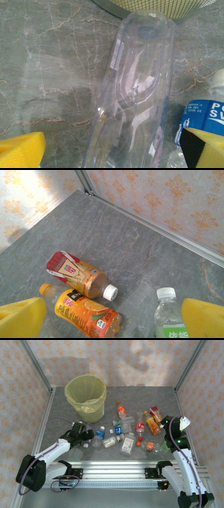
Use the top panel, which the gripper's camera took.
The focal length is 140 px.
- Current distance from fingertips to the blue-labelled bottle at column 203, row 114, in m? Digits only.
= 0.08
